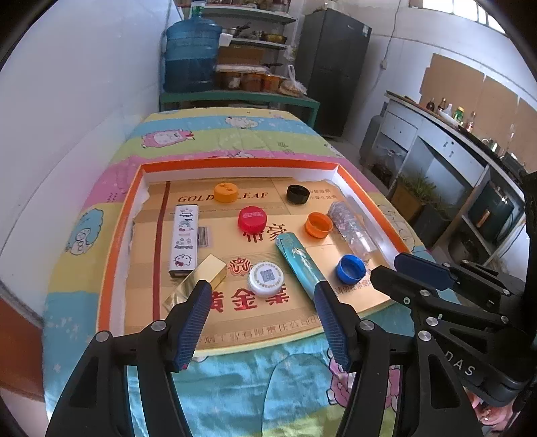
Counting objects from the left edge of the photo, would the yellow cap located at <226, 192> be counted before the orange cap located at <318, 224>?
yes
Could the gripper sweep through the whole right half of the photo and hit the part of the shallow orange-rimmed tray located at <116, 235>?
no
